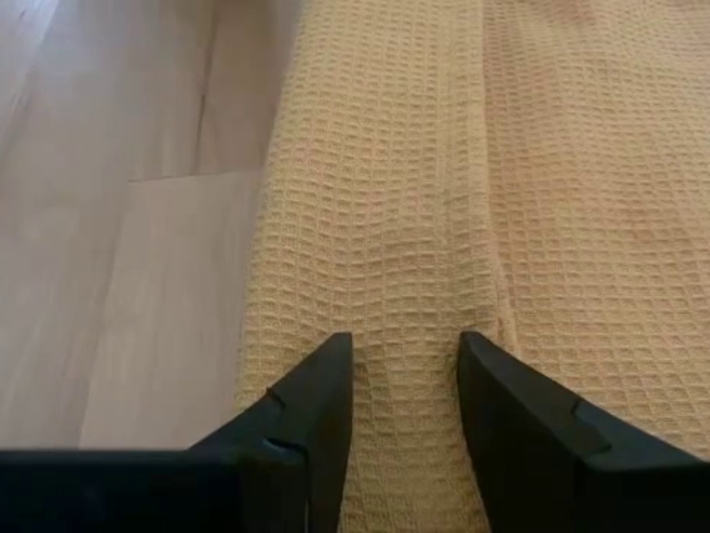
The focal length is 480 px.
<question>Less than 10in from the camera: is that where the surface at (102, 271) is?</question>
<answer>Yep.</answer>
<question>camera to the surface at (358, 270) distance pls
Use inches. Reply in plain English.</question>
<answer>The depth of the surface at (358, 270) is 4.6in.</answer>
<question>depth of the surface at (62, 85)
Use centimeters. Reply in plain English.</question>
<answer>Looking through the camera, the surface at (62, 85) is about 17.3cm away.</answer>
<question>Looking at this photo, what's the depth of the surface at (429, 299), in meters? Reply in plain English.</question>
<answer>The distance between the lens and the surface at (429, 299) is 0.113m.</answer>
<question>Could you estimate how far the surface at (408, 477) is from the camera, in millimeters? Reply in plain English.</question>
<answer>The camera sees the surface at (408, 477) at a depth of 97mm.</answer>
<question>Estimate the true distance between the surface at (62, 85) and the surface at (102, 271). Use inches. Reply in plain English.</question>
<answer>distance from the surface at (62, 85) to the surface at (102, 271) is roughly 3.4in</answer>
